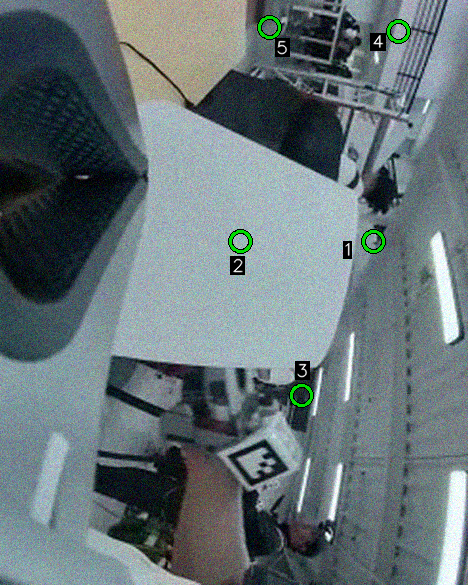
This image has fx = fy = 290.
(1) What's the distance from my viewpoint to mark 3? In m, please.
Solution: 5.48 meters
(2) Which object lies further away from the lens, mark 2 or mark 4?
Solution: Mark 4
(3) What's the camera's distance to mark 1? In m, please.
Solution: 4.31 meters
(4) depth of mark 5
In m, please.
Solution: 2.23 meters
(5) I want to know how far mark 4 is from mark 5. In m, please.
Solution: 2.47 meters
